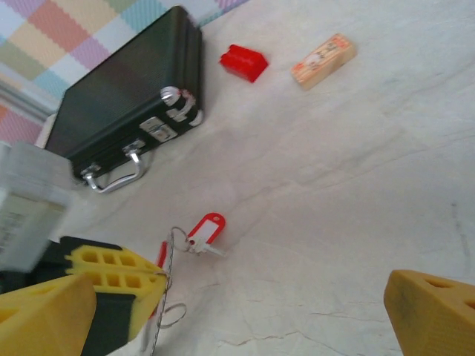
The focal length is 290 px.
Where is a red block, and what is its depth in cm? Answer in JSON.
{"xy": [246, 63], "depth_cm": 34.9}
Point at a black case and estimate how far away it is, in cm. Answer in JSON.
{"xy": [106, 109], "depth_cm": 40.5}
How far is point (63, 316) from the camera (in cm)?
7.9
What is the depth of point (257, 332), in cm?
22.3
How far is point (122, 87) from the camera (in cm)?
40.8
